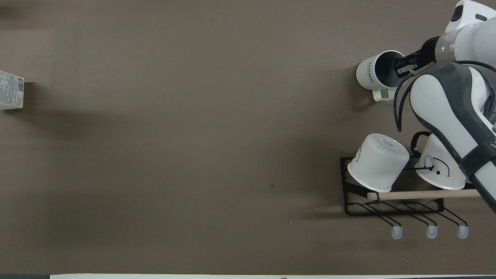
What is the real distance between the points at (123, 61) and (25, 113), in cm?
26.3
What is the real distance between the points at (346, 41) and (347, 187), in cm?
35.2
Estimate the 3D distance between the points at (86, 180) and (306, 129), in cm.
53.9
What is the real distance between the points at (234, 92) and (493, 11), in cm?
51.1
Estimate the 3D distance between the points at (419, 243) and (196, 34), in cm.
71.5
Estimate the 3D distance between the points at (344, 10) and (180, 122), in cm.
49.0
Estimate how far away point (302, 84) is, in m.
0.856
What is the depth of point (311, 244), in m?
0.816
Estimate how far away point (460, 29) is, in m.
0.576
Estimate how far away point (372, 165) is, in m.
0.700
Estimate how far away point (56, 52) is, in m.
0.869
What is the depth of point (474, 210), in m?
0.821
